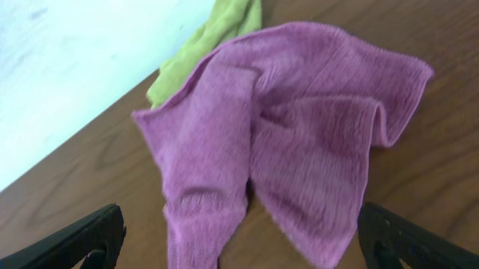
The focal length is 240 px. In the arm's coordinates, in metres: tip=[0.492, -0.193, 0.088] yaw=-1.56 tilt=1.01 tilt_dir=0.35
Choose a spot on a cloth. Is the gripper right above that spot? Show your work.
Cloth: pixel (298, 96)
Going straight down, the gripper lands at: (296, 240)
Offset right in the image: about 0.014 m
Offset up in the image: about 0.111 m
Image right, in the arm's axes = (cos(yaw), sin(yaw)) = (cos(-1.56), sin(-1.56)) = (0.011, -1.000)
Image up, in the arm's axes = (-sin(yaw), cos(yaw)) = (1.000, 0.011)
Move = offset right * image right + offset up * image up = 0.014 * (0.011, -1.000) + 0.111 * (1.000, 0.011) = (0.111, -0.013) m
Target = tip + move = (0.492, -0.193) + (0.111, -0.013) = (0.603, -0.206) m
Length of the move = sqrt(0.111^2 + (-0.013)^2) = 0.112 m
Lined up (within 0.02 m)? 0.112 >= 0.02, so no
